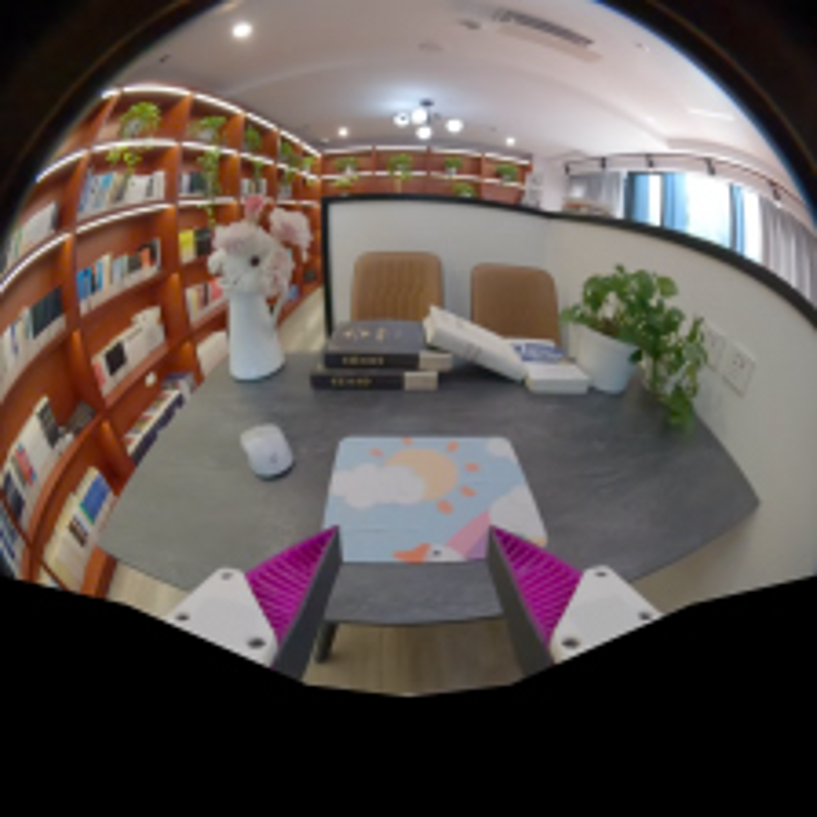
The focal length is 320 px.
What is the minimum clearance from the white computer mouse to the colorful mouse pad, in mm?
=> 63
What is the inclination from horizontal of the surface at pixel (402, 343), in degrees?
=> 3
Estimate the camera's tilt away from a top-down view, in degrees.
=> 56
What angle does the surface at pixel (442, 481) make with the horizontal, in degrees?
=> 1
